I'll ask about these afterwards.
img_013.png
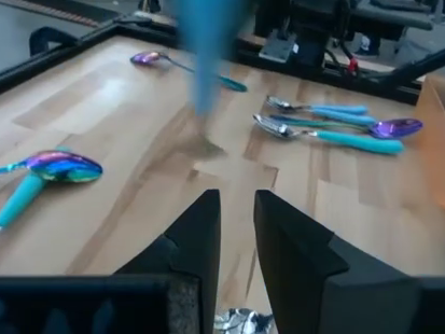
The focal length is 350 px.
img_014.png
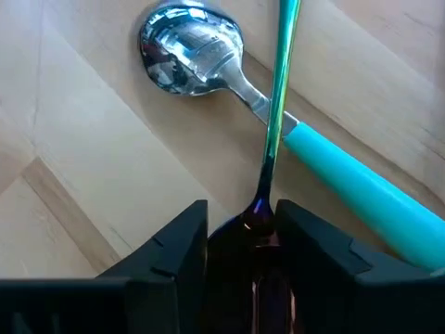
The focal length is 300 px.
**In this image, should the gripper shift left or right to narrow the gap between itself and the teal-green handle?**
right

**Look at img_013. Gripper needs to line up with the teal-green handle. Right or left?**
left

